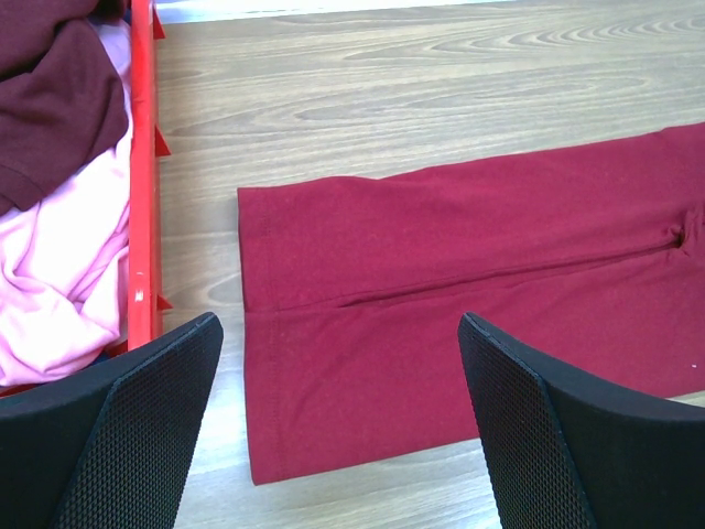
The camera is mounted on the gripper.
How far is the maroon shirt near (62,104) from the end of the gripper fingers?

Approx. 26.3 centimeters

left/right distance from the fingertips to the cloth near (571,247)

Right by 20.0 centimeters

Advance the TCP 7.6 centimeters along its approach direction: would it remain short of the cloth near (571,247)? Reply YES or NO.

YES

